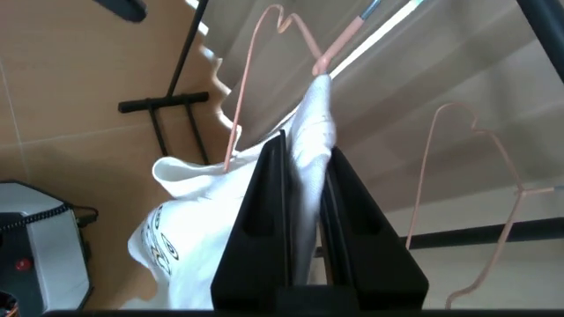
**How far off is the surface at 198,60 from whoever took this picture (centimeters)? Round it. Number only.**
143

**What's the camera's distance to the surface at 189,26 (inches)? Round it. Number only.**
58

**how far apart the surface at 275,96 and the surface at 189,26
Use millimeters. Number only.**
758

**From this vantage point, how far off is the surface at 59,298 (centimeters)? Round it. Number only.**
69

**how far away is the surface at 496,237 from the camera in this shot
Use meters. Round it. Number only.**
0.27

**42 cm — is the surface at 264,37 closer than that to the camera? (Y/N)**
N

